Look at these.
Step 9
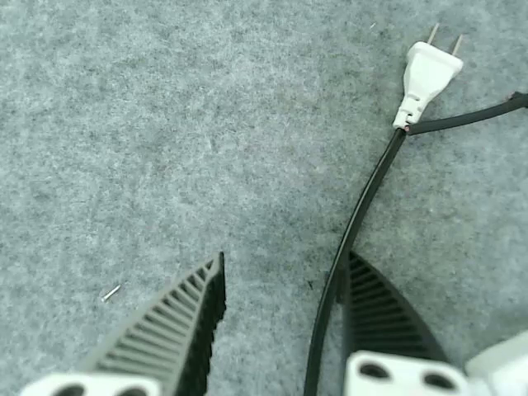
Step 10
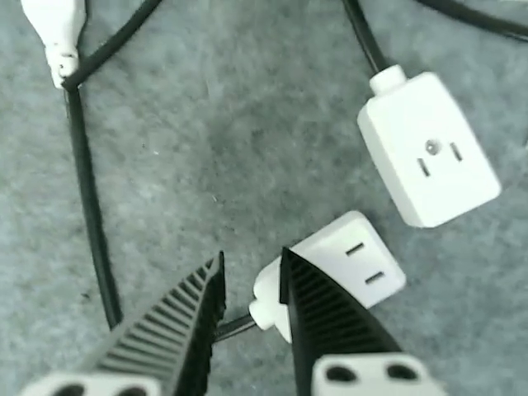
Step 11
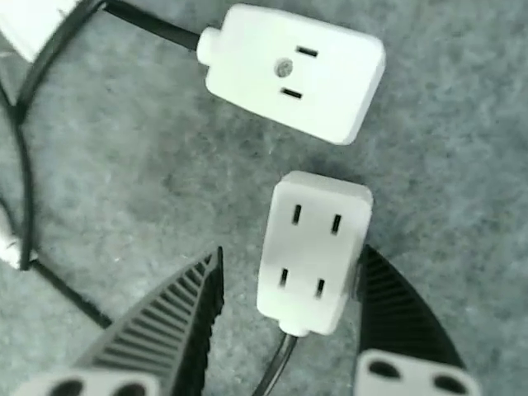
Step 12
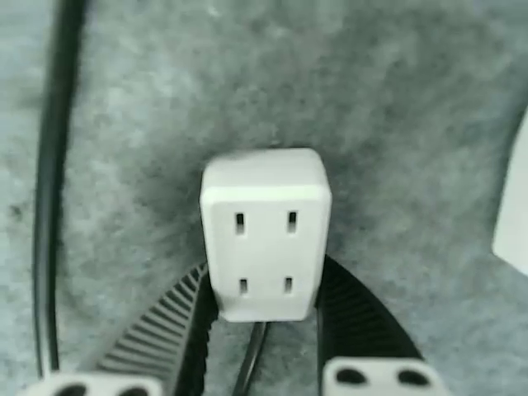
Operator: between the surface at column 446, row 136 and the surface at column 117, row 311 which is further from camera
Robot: The surface at column 117, row 311
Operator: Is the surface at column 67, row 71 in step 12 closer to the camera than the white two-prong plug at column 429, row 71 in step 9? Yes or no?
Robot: Yes
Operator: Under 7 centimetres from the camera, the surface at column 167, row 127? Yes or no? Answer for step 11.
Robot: No
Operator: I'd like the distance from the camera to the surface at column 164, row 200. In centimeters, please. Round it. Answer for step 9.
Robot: 17 centimetres
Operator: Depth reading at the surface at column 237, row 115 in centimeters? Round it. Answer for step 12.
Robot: 10 centimetres
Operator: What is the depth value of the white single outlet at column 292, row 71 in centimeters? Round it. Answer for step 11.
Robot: 11 centimetres
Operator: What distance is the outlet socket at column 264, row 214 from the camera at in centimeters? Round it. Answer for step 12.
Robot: 9 centimetres
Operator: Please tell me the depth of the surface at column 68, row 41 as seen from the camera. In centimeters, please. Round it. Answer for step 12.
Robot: 9 centimetres
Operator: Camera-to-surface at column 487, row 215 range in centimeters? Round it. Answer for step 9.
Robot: 17 centimetres
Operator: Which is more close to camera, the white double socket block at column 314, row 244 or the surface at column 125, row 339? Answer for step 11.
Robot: The surface at column 125, row 339
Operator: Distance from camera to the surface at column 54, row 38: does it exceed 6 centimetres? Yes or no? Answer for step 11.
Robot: Yes
